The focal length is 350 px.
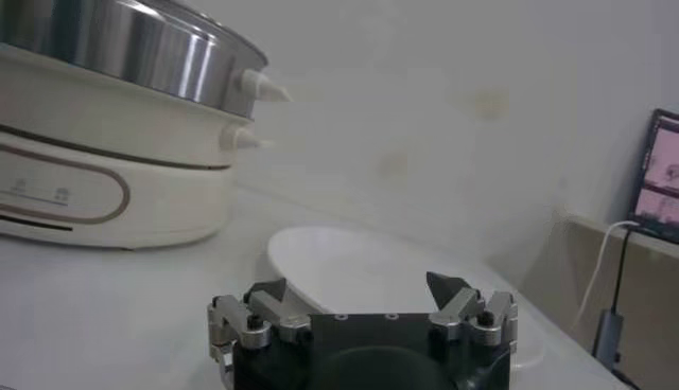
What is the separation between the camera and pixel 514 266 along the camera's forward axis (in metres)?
0.768

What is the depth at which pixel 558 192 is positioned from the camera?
74.4cm

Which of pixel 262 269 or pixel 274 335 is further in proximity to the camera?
pixel 262 269

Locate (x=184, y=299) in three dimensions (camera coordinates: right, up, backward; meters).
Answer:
(-0.129, -0.080, -0.283)

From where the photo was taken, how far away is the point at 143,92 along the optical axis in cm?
28.2

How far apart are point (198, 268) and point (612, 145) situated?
83.0 centimetres

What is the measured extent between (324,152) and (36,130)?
51.3cm

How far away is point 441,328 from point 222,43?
305mm

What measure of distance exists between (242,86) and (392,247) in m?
0.327

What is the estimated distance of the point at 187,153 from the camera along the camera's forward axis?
13.09 inches

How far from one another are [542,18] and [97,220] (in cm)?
82.3

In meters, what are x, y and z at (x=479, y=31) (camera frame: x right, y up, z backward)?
(0.275, 0.343, -0.698)

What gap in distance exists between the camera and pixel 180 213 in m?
0.346

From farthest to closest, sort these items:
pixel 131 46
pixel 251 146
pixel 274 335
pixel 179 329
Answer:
pixel 251 146 > pixel 131 46 > pixel 179 329 > pixel 274 335

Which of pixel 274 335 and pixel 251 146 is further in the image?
pixel 251 146

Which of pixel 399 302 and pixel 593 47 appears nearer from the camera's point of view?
pixel 399 302

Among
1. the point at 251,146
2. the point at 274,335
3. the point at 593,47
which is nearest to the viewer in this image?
the point at 274,335

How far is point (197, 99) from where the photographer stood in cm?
31.8

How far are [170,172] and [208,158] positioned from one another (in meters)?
0.046

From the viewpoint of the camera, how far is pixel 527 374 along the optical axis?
1.081 feet

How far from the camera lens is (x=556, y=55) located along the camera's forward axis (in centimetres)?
70.3

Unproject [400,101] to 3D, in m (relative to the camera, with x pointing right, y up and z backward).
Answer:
(0.120, 0.207, -0.722)

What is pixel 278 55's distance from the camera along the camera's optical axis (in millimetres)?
722
